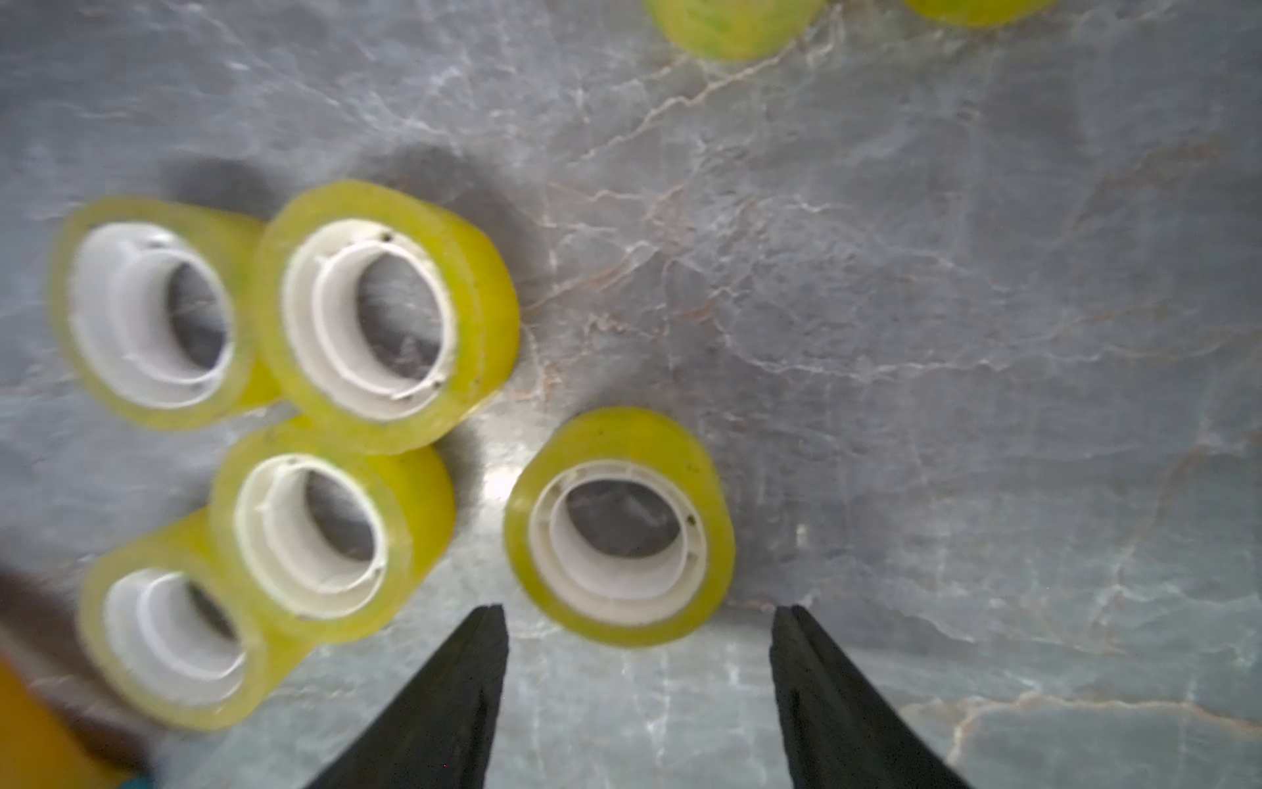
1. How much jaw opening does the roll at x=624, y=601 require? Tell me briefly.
Somewhere near 47 millimetres.
